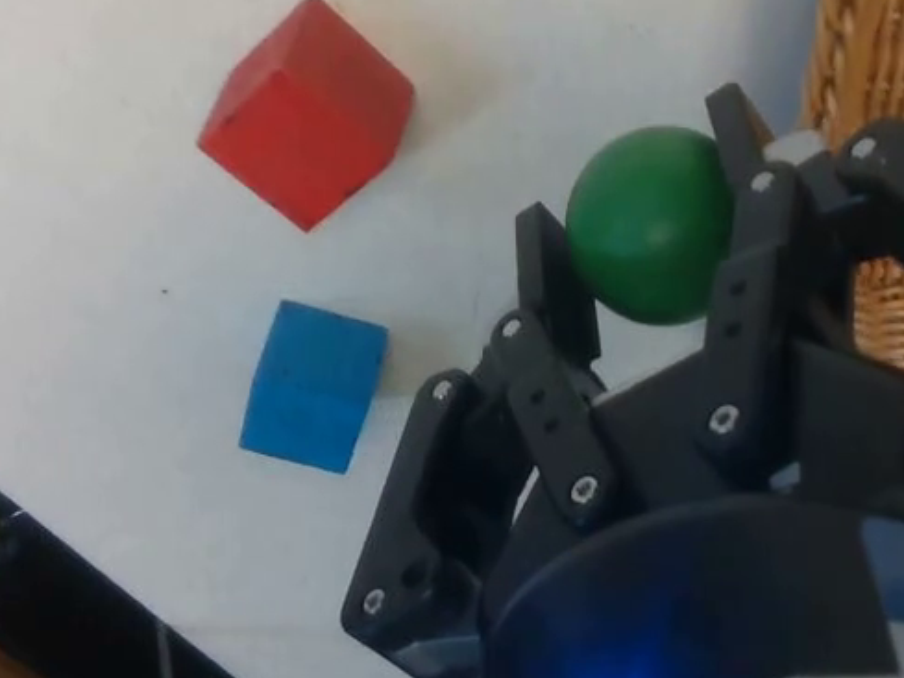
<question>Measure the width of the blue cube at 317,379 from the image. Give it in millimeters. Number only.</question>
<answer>48</answer>
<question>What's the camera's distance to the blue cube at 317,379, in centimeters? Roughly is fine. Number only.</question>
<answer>47</answer>
